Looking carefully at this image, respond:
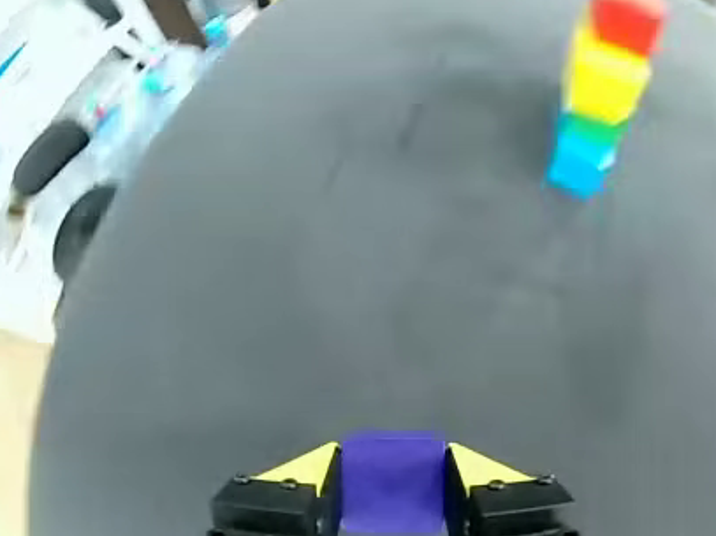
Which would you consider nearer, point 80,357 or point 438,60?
point 80,357

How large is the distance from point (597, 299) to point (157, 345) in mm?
256

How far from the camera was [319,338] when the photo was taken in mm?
186

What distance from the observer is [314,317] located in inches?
7.53

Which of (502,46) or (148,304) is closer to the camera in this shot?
(148,304)

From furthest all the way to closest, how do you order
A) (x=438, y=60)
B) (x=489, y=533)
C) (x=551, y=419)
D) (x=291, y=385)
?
(x=438, y=60)
(x=291, y=385)
(x=551, y=419)
(x=489, y=533)

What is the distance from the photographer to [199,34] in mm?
1027

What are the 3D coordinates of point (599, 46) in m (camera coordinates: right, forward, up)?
(0.104, 0.119, 0.105)

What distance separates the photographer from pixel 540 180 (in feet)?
0.659

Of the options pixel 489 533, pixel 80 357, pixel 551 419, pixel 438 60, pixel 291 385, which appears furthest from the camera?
pixel 438 60

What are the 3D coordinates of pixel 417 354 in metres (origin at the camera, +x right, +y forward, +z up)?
(0.029, 0.175, -0.042)

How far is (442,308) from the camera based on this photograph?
0.181 meters

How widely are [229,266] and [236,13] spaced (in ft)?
5.774

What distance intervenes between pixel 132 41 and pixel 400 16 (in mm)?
1362

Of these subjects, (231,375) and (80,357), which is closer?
(231,375)

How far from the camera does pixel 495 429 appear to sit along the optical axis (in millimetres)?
154

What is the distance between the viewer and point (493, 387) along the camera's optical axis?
16.2cm

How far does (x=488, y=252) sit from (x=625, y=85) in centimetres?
11.4

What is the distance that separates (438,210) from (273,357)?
121mm

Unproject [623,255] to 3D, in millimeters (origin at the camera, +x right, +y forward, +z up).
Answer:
(152, 174, 11)

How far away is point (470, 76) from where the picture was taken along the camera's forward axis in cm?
24.4

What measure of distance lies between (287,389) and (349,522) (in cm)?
8.8

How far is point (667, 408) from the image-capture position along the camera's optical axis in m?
0.137
